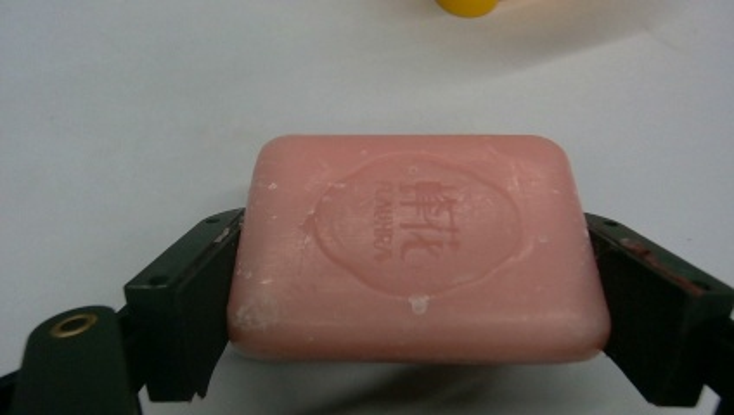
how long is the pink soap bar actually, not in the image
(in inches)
2.8 inches
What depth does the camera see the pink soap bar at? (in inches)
2.9 inches
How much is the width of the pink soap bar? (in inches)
1.9 inches
